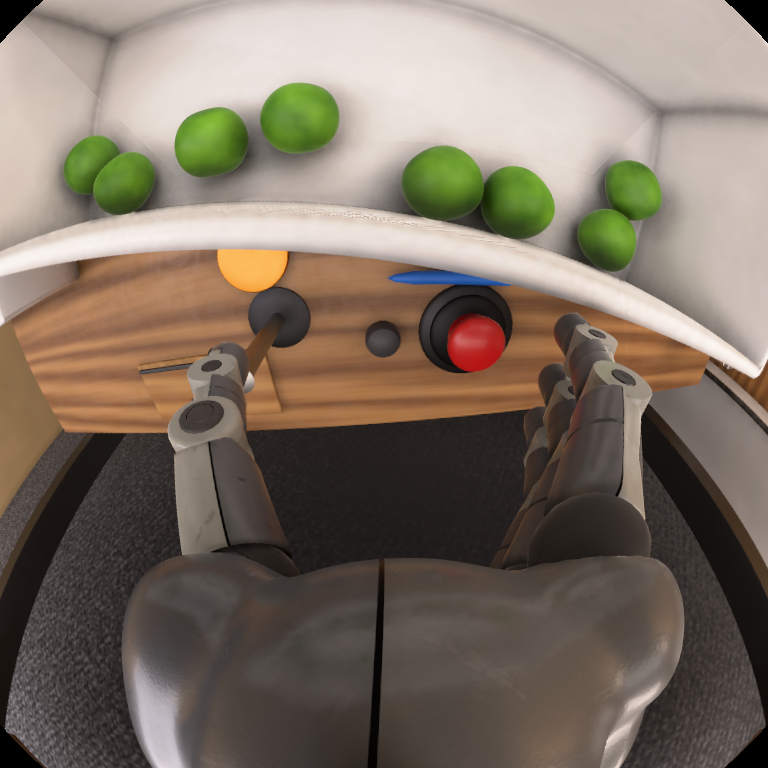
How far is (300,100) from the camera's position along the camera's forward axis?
0.626ft

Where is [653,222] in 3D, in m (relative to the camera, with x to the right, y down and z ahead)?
(0.398, -0.239, 0.288)

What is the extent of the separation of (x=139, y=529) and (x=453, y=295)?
3.757ft

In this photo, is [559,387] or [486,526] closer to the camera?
[559,387]

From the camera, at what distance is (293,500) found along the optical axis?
869mm

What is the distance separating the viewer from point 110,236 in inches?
3.36

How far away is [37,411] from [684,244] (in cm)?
254.3

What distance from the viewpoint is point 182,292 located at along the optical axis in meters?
0.367

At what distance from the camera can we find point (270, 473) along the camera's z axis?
0.962m

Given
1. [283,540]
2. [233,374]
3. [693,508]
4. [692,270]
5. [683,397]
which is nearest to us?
[283,540]

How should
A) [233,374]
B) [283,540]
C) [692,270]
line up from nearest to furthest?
1. [283,540]
2. [233,374]
3. [692,270]

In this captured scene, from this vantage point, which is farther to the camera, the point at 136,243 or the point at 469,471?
the point at 469,471

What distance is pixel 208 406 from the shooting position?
99 millimetres

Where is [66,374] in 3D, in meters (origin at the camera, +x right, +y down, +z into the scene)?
(-0.691, -0.021, 0.418)

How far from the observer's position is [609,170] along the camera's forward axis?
0.846ft

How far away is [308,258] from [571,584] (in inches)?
15.63

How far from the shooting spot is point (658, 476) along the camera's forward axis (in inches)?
20.71

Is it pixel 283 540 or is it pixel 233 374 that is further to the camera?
pixel 233 374

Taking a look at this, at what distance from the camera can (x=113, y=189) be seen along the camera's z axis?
202 millimetres

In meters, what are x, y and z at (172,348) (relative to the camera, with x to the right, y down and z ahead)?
(-0.339, -0.057, 0.414)

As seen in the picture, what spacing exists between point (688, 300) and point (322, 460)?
103.2 cm

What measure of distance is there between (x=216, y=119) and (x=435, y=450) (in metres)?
1.013

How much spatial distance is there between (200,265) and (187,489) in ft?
1.277
